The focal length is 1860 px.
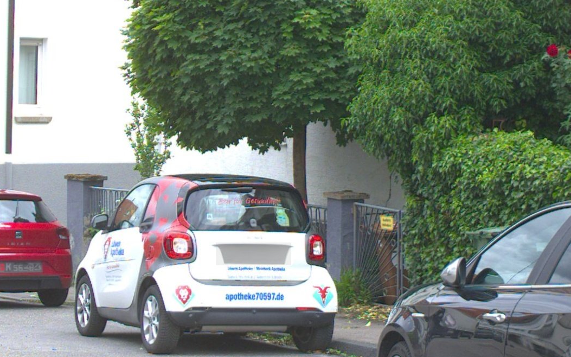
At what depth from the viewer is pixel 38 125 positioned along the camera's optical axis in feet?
102

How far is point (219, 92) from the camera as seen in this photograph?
2153cm

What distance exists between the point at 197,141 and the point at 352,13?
330cm

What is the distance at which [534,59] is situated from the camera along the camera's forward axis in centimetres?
1800

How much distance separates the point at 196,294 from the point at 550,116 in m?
4.83

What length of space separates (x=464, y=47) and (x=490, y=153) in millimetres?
1108

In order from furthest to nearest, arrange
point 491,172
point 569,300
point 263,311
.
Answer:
point 491,172, point 263,311, point 569,300

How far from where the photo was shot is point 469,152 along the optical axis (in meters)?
17.7

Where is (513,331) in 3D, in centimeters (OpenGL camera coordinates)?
(103, -69, -849)

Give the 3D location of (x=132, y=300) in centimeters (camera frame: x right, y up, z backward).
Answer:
(-138, -109, -1661)

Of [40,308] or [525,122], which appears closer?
[525,122]

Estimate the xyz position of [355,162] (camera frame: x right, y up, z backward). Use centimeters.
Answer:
(93, 21, -2443)

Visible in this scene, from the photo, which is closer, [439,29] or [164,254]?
[164,254]

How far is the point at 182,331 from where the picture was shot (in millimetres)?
15567

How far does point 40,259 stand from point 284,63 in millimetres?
3660

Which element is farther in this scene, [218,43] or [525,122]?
[218,43]

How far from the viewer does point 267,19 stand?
21.1m

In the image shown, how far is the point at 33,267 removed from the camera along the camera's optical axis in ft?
70.7

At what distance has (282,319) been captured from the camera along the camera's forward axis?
1579 centimetres

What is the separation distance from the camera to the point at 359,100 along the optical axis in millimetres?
20958

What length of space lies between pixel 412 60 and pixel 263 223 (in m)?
3.37

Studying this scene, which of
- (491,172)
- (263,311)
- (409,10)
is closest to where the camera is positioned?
(263,311)

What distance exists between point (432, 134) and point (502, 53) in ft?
3.36
